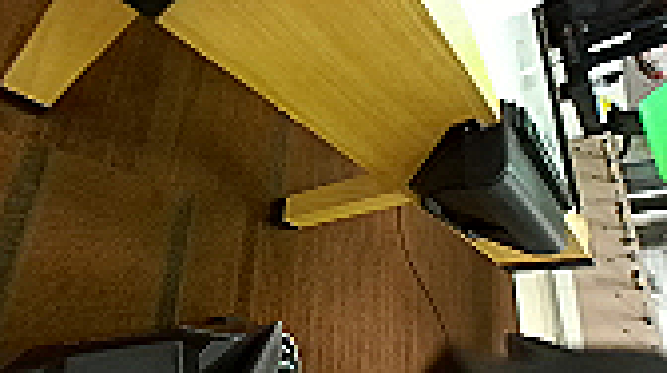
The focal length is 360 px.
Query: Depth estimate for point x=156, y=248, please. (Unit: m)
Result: 0.857
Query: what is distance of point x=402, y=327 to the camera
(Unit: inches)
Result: 63.1
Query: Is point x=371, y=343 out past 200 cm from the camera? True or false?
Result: False
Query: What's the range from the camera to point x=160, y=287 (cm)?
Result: 84.5
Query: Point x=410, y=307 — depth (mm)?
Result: 1687
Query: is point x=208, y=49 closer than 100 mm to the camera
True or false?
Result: False
